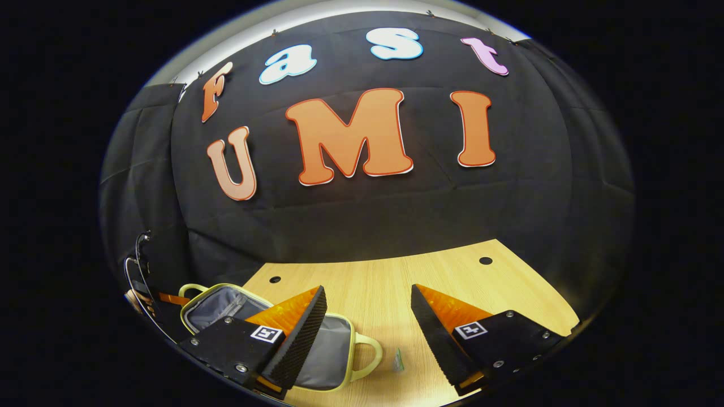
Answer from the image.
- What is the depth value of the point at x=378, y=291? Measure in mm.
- Approximately 530 millimetres
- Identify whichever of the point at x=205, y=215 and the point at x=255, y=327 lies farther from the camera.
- The point at x=205, y=215
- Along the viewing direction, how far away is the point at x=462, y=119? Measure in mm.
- Approximately 452 millimetres
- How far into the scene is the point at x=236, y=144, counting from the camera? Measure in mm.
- Approximately 521 millimetres
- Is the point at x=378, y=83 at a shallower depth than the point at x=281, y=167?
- Yes
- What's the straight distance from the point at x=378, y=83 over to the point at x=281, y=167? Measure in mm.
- Approximately 439 millimetres
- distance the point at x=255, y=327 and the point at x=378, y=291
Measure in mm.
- Approximately 527 millimetres
